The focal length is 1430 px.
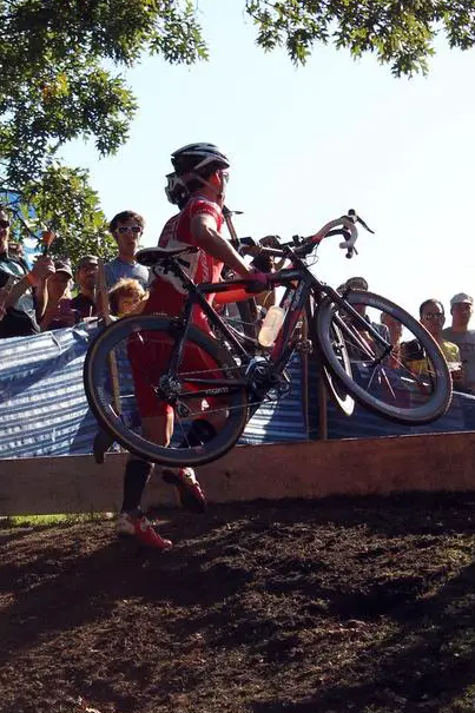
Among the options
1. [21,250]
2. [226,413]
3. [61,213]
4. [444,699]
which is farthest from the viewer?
[61,213]

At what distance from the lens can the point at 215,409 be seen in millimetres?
8331

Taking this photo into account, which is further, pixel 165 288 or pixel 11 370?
pixel 11 370

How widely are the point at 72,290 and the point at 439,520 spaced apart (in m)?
9.79

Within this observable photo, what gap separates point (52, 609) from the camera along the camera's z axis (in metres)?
8.94

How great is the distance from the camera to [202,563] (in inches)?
356

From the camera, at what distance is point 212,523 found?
32.1ft

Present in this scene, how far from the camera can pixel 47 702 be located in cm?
775

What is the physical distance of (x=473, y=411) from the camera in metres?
13.3

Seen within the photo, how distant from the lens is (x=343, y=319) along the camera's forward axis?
336 inches

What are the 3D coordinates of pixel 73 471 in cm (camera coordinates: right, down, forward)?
(-125, 88, 1090)

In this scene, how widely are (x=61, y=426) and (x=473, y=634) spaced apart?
659 cm

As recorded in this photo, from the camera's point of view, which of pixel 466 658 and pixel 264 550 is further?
pixel 264 550

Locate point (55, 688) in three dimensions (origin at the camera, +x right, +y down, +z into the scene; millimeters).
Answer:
(-1004, 1839, 7889)

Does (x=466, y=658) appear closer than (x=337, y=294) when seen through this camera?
Yes

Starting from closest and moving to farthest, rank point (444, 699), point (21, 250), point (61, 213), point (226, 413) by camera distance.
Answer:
1. point (444, 699)
2. point (226, 413)
3. point (21, 250)
4. point (61, 213)

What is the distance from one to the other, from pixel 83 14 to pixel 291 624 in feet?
27.0

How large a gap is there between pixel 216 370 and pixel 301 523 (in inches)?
62.9

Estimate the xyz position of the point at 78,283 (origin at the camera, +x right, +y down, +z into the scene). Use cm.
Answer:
(-161, -74, 1448)

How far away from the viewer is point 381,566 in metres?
8.44

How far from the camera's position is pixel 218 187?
8688mm

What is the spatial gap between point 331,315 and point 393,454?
4.92 feet

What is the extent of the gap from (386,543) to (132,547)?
1.84 m
